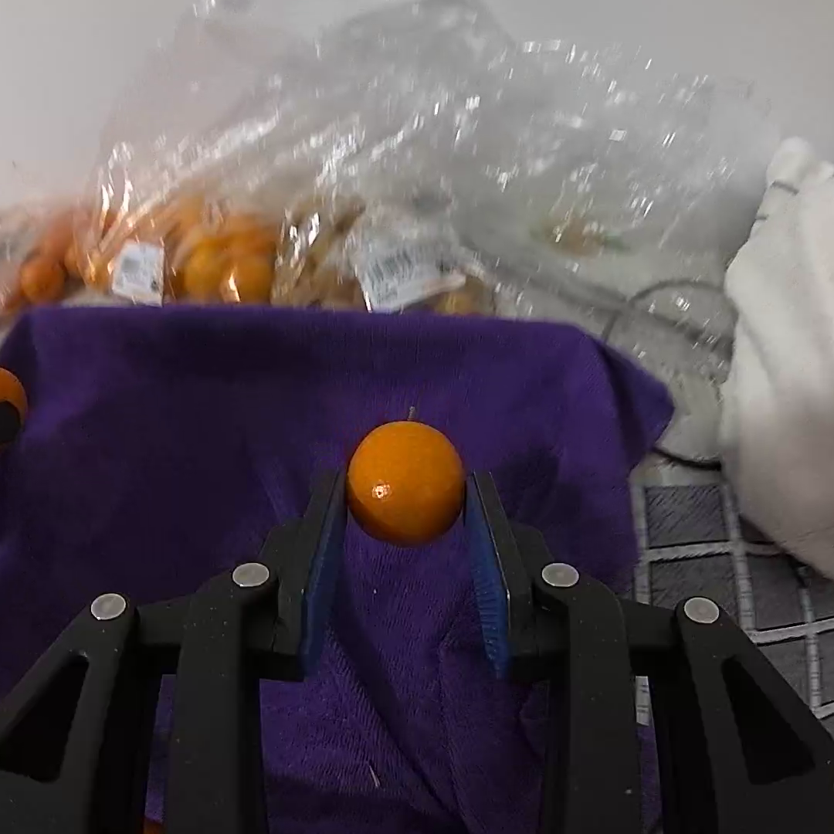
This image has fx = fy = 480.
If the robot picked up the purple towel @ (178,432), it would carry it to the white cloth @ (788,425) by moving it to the right in the frame.
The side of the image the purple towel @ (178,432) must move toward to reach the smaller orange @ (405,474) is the right.
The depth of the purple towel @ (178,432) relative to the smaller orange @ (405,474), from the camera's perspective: farther.
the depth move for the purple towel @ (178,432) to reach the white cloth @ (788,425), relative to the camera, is closer
